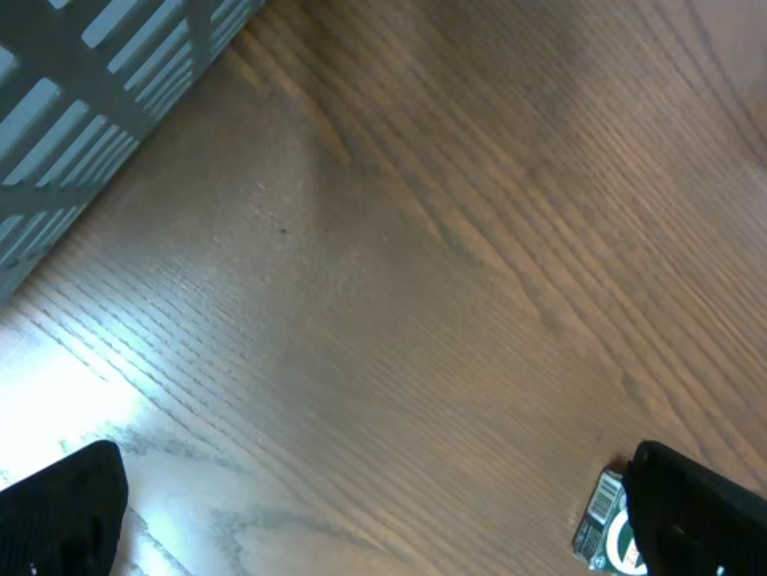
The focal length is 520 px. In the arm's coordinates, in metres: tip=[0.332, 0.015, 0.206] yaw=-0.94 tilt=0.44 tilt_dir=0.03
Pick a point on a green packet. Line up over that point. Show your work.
Green packet: pixel (603, 541)
Spot straight below the gripper: (275, 311)
Error right in the image ≈ 0.220 m
Error up in the image ≈ -0.164 m
Image right, in the arm's axes = (cos(yaw), sin(yaw)) = (cos(-0.94), sin(-0.94)) = (0.590, -0.808)
Image up, in the arm's axes = (-sin(yaw), cos(yaw)) = (0.808, 0.590)
Move = error right × image right + error up × image up = 0.220 × (0.590, -0.808) + (-0.164) × (0.808, 0.590) = (-0.003, -0.275) m
Goal = tip + move = (0.332, 0.015) + (-0.003, -0.275) = (0.329, -0.260) m
Length of the move = √((-0.003)² + (-0.275)²) = 0.275 m
Already lined up (within 0.02 m)? 0.275 ≥ 0.02, so no
